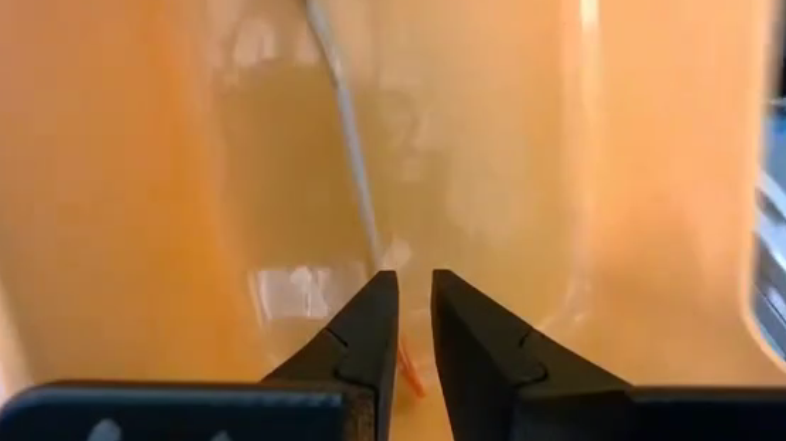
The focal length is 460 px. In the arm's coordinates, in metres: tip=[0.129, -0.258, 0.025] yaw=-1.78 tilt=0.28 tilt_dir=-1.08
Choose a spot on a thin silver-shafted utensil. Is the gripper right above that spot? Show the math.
Thin silver-shafted utensil: at (345, 122)
Where the gripper would land: (385, 254)
Gap right in the picture ≈ -0.013 m
Gap up in the picture ≈ 0.040 m
Picture right, in the arm's axes = (cos(yaw), sin(yaw)) = (cos(-1.78), sin(-1.78)) = (-0.208, -0.978)
Picture up, in the arm's axes = (-sin(yaw), cos(yaw)) = (0.978, -0.208)
Move = gap right × picture right + gap up × picture up = -0.013 × (-0.208, -0.978) + 0.040 × (0.978, -0.208) = (0.042, 0.004) m
New position = tip + move = (0.129, -0.258) + (0.042, 0.004) = (0.171, -0.254) m
Distance to move = √(0.042² + 0.004²) = 0.042 m
Lined up (within 0.02 m)? 0.042 ≥ 0.02, so no
